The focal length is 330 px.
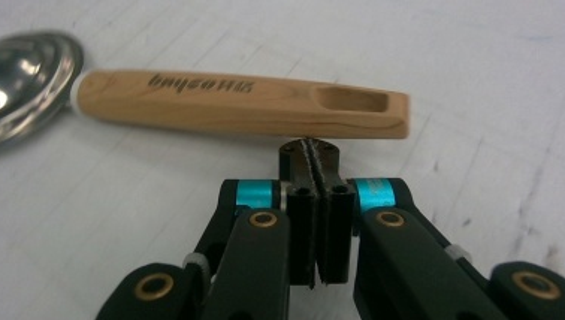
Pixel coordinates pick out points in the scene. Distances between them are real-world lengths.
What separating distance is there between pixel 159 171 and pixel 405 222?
88 mm

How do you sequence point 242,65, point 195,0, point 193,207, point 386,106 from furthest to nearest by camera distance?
point 195,0 > point 242,65 > point 193,207 > point 386,106

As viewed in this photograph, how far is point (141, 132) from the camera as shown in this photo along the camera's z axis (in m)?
0.13

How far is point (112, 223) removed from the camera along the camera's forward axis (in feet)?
0.36

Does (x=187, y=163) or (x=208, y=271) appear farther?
(x=187, y=163)

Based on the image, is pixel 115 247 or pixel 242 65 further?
pixel 242 65

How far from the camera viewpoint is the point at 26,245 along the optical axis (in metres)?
0.11

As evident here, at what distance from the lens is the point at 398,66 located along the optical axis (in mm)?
139

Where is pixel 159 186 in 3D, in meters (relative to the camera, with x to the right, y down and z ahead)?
(-0.045, 0.010, 0.117)

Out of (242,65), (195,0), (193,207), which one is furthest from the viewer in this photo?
(195,0)

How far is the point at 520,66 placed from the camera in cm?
13.6

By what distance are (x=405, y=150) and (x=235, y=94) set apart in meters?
0.07

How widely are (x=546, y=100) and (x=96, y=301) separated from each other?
176 mm

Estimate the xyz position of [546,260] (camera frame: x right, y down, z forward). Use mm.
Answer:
(80, 31, 101)

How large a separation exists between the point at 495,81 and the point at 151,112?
0.448 ft

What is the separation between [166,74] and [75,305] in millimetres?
84

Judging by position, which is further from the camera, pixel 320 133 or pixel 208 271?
pixel 320 133

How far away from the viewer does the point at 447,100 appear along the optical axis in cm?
13.0

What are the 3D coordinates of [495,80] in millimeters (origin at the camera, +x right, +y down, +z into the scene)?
(87, -33, 134)

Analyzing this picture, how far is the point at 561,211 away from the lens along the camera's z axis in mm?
108

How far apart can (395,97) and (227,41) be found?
92mm

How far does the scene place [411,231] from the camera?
0.07 meters

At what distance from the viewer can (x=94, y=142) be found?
0.13m
